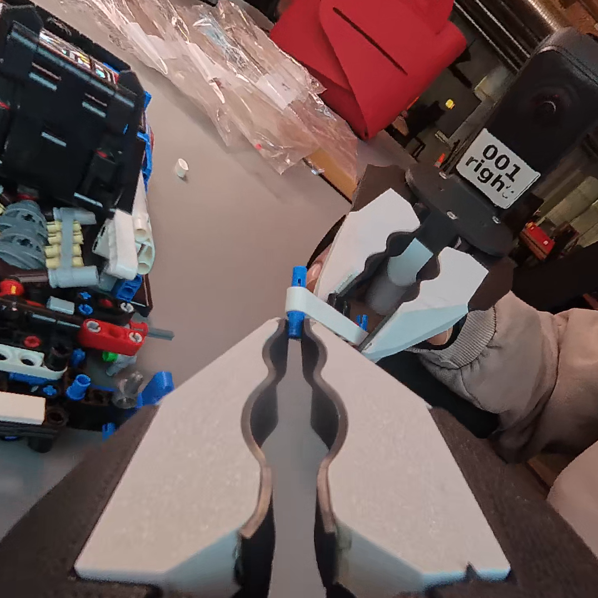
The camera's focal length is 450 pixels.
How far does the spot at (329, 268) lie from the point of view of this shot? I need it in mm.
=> 187mm from the camera.
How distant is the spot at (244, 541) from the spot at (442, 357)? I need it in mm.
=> Looks like 316mm.
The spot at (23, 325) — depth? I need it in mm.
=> Roughly 144mm.
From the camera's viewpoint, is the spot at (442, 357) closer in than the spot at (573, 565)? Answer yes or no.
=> No.
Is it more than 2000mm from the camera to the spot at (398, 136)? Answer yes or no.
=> Yes.
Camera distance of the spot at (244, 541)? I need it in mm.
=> About 64mm from the camera.
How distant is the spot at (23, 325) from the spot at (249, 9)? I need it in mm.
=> That's roughly 1533mm.
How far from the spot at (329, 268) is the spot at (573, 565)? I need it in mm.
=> Estimated: 139mm.
